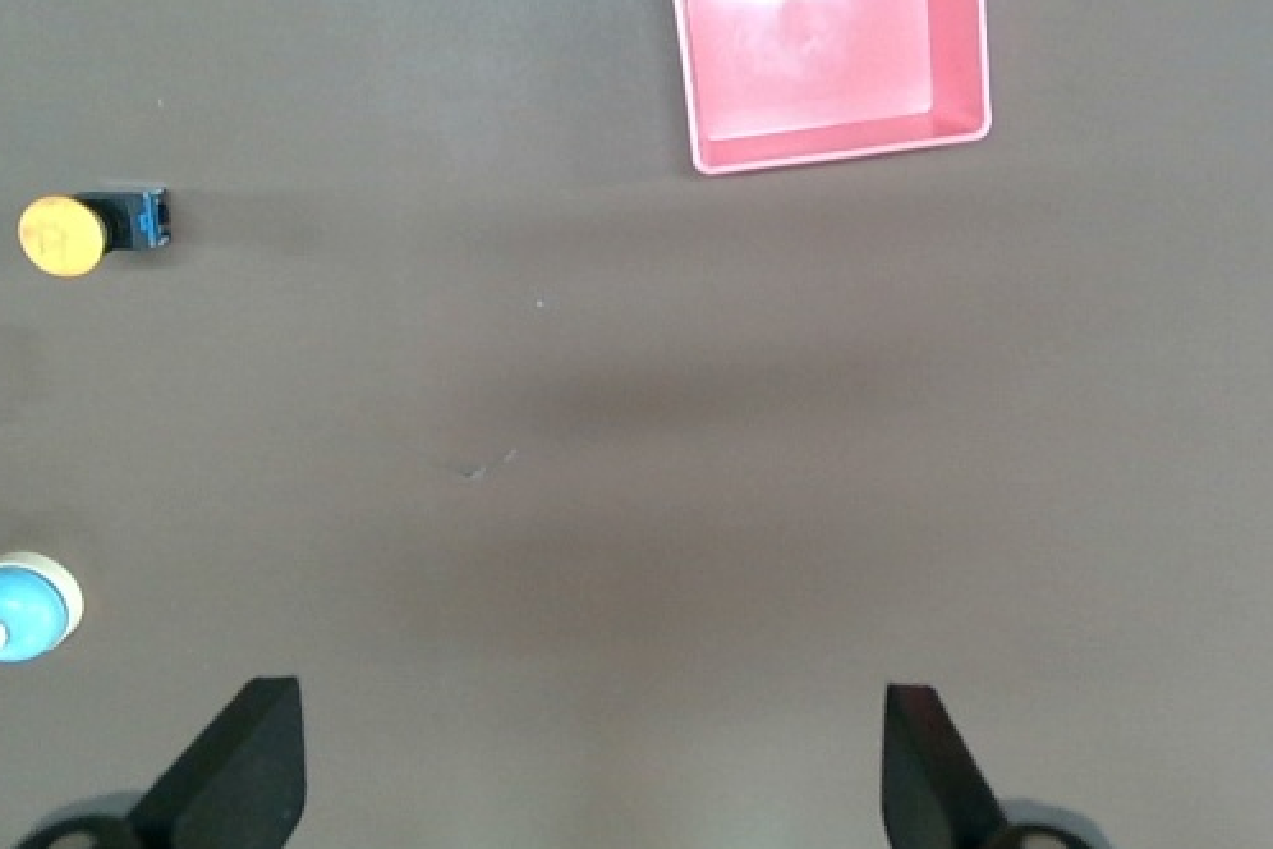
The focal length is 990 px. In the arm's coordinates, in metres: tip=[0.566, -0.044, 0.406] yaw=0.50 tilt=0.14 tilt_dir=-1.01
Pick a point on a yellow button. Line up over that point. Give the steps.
Yellow button: at (62, 231)
Where the gripper would land: (635, 272)
Error right in the image ≈ -0.270 m
Error up in the image ≈ 0.040 m
Image right, in the arm's axes = (cos(yaw), sin(yaw)) = (cos(0.50), sin(0.50)) = (0.878, 0.479)
Image up, in the arm's axes = (-sin(yaw), cos(yaw)) = (-0.479, 0.878)
Move = error right × image right + error up × image up = -0.270 × (0.878, 0.479) + 0.040 × (-0.479, 0.878) = (-0.256, -0.094) m
Goal = tip + move = (0.566, -0.044) + (-0.256, -0.094) = (0.310, -0.138) m
Distance to move = √((-0.256)² + (-0.094)²) = 0.273 m
Lined up to begin with (within 0.02 m)? 0.273 ≥ 0.02, so no
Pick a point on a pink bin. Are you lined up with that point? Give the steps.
Pink bin: at (834, 26)
Where the gripper would land: (635, 272)
Error right in the image ≈ 0.108 m
Error up in the image ≈ 0.131 m
Image right, in the arm's axes = (cos(yaw), sin(yaw)) = (cos(0.50), sin(0.50)) = (0.878, 0.479)
Image up, in the arm's axes = (-sin(yaw), cos(yaw)) = (-0.479, 0.878)
Move = error right × image right + error up × image up = 0.108 × (0.878, 0.479) + 0.131 × (-0.479, 0.878) = (0.032, 0.167) m
Goal = tip + move = (0.566, -0.044) + (0.032, 0.167) = (0.598, 0.123) m
Distance to move = √(0.032² + 0.167²) = 0.170 m
Lined up (within 0.02 m)? 0.170 ≥ 0.02, so no
